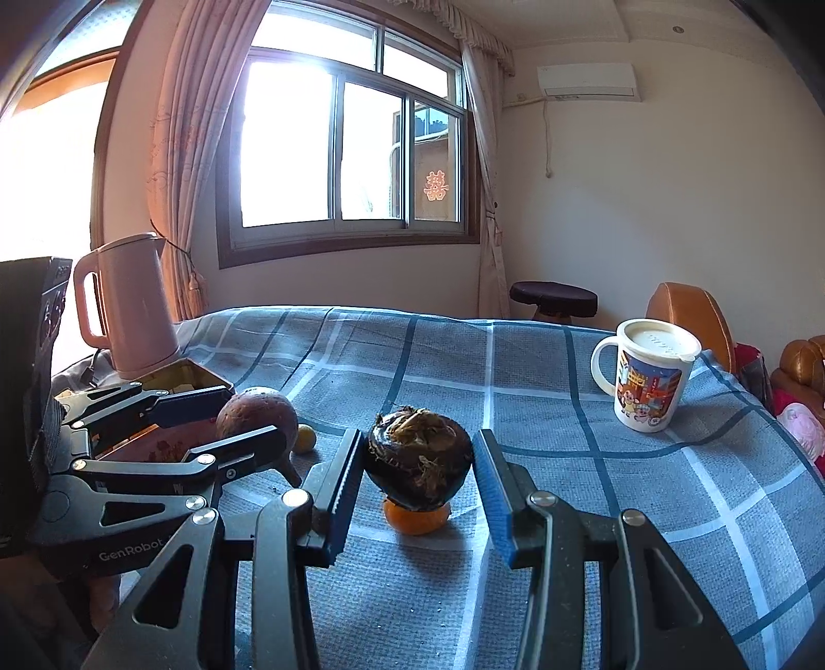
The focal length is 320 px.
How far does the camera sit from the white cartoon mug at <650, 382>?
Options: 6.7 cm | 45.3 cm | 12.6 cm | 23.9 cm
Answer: 23.9 cm
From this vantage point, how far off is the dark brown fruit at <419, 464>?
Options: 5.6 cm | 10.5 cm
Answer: 10.5 cm
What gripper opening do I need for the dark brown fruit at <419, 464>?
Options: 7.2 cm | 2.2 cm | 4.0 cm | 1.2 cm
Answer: 4.0 cm
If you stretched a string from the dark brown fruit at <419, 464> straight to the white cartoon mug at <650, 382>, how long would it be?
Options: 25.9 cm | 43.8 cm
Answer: 25.9 cm
